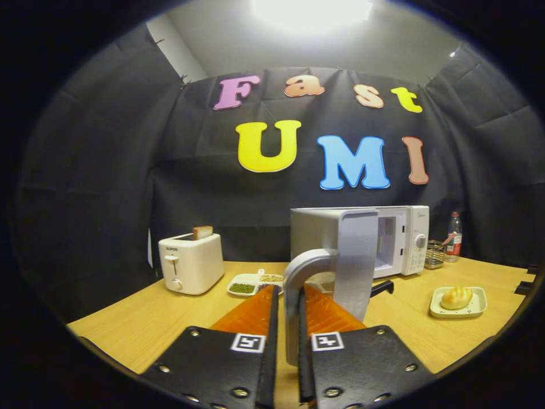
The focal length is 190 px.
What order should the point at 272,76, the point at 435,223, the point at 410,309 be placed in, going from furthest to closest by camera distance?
the point at 272,76, the point at 435,223, the point at 410,309

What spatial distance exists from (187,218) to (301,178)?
0.588 metres

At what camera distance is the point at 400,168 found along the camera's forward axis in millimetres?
751

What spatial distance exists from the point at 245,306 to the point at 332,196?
757 mm

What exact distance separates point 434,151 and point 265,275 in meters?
1.126

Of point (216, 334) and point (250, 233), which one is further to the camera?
point (250, 233)

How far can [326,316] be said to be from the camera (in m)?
0.083

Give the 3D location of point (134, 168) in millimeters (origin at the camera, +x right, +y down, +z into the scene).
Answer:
(-677, -205, 710)

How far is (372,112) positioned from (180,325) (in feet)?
4.126

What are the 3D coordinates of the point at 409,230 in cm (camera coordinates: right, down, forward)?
(38.6, 8.1, 41.8)

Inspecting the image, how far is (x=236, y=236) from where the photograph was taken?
2.707ft

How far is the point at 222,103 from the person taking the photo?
910 mm

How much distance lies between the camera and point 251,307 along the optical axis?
0.099 metres

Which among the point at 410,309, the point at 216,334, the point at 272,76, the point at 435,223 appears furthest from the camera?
the point at 272,76

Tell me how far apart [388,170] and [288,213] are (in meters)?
0.546

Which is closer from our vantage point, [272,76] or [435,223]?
[435,223]

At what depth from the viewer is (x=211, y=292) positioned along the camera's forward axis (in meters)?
0.440

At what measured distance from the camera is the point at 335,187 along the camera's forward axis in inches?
31.16

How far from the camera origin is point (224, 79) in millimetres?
939

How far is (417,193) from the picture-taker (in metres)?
0.728

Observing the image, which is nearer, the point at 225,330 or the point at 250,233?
the point at 225,330

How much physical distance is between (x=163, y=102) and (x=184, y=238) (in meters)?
0.968

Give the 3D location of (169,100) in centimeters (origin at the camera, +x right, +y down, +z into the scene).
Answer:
(-66.9, -75.3, 86.1)
